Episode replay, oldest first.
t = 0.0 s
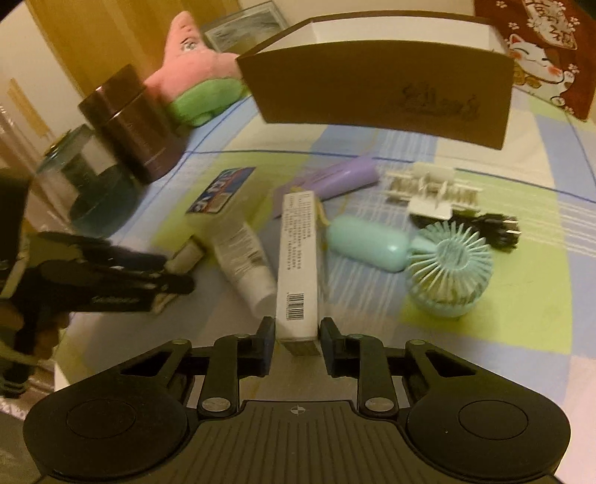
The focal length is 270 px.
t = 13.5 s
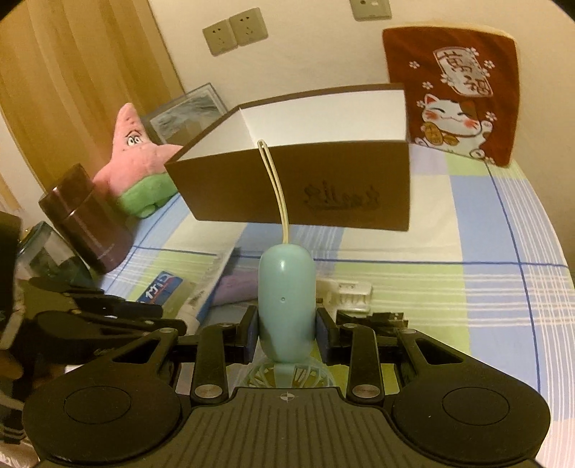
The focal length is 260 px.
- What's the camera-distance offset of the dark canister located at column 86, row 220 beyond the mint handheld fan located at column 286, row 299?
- 240 millimetres
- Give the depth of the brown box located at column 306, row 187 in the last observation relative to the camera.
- 309 millimetres
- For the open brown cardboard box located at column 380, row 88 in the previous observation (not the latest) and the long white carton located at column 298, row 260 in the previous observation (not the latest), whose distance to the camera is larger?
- the open brown cardboard box
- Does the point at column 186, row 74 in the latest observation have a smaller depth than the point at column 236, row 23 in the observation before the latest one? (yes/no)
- no
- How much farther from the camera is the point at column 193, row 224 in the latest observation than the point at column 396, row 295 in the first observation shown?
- 249 millimetres
